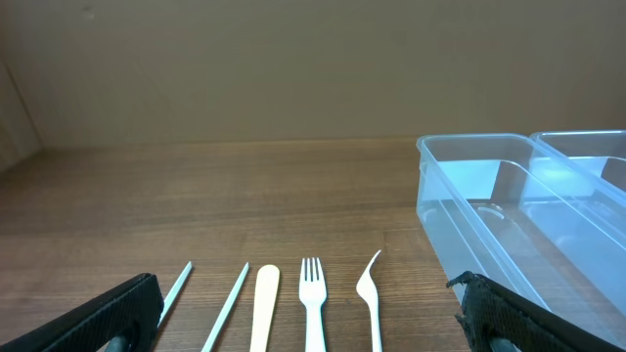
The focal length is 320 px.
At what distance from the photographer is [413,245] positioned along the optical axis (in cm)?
36.0

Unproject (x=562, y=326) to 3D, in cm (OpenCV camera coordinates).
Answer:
(5.0, 3.0, 6.3)

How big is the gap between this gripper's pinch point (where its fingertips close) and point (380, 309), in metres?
0.220

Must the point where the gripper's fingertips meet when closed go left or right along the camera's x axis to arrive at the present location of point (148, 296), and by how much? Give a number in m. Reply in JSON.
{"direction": "left", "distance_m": 0.046}

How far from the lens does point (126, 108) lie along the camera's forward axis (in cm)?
59.4

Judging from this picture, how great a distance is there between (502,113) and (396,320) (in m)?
0.500

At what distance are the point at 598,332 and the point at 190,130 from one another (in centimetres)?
63.6

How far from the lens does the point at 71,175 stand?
1.737ft

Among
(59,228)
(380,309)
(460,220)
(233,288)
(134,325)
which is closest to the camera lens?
(134,325)

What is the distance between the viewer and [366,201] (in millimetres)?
439

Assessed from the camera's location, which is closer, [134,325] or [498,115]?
[134,325]

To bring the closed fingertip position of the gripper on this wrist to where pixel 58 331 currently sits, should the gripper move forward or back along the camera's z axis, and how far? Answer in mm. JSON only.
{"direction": "back", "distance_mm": 35}

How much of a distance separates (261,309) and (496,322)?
0.801 ft

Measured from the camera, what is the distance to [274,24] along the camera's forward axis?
1.717ft

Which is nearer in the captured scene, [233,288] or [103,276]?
[233,288]

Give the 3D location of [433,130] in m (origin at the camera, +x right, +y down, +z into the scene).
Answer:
(0.234, -0.091, 0.621)

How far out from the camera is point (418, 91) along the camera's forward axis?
58.1 cm

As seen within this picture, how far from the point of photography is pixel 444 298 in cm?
29.5

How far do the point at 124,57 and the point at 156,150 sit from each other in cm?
17.0

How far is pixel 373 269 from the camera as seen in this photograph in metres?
0.330

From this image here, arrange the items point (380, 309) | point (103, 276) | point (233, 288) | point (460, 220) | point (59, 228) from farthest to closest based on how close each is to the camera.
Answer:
point (59, 228) → point (103, 276) → point (233, 288) → point (380, 309) → point (460, 220)

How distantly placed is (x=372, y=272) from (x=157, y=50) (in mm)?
505

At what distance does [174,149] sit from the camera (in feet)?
1.985

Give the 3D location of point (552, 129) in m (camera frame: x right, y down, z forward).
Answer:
(0.470, -0.094, 0.621)

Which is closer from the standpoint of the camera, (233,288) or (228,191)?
(233,288)

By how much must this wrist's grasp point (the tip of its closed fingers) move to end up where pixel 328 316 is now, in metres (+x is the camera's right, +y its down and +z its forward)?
(0.013, 0.091, 0.187)

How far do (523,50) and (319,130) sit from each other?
38.3 centimetres
